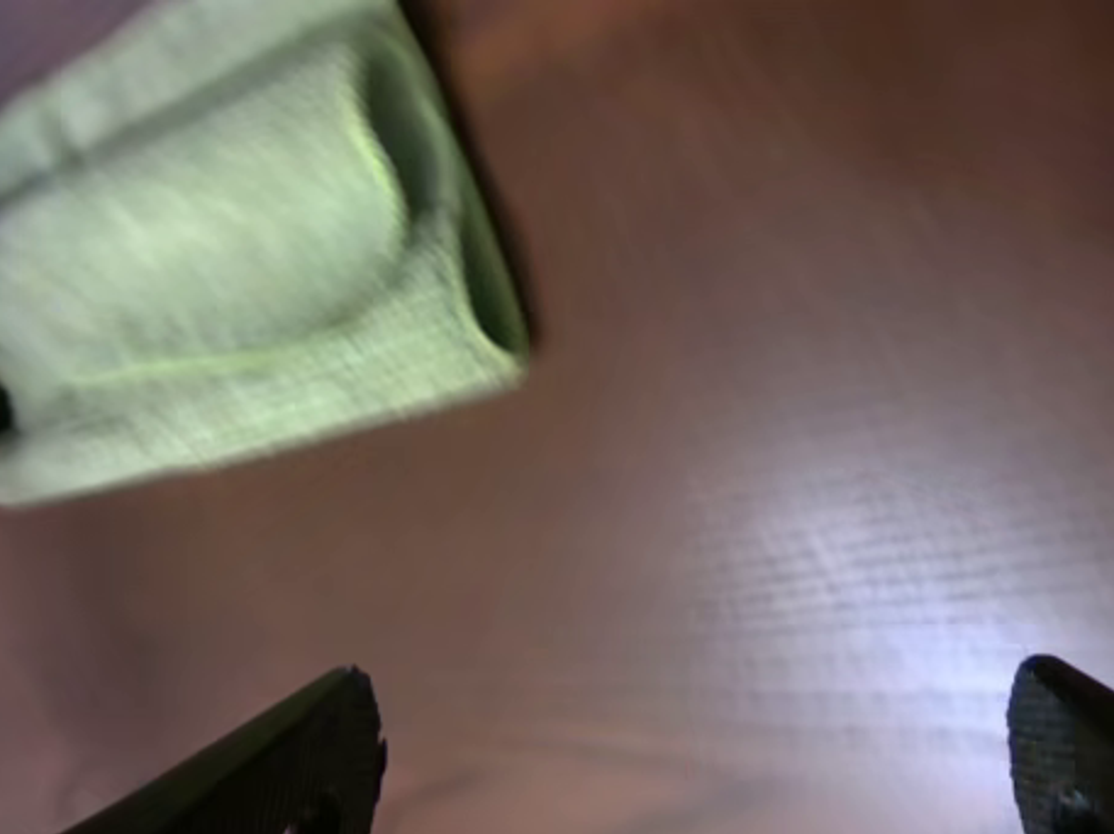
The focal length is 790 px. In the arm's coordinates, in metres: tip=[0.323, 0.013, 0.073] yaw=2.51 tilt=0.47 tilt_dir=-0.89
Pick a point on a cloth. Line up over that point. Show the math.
Cloth: at (205, 215)
Going straight down, the gripper lands at: (859, 491)
Offset right in the image ≈ -0.169 m
Offset up in the image ≈ 0.053 m
Image right, in the arm's axes = (cos(yaw), sin(yaw)) = (cos(2.51), sin(2.51)) = (-0.807, 0.590)
Image up, in the arm's axes = (-sin(yaw), cos(yaw)) = (-0.590, -0.807)
Move = offset right * image right + offset up * image up = -0.169 * (-0.807, 0.590) + 0.053 * (-0.590, -0.807) = (0.105, -0.142) m
Target = tip + move = (0.323, 0.013) + (0.105, -0.142) = (0.428, -0.129) m
Distance to move = sqrt(0.105^2 + (-0.142)^2) = 0.177 m
Lined up before the move (within 0.02 m)? 0.177 >= 0.02, so no
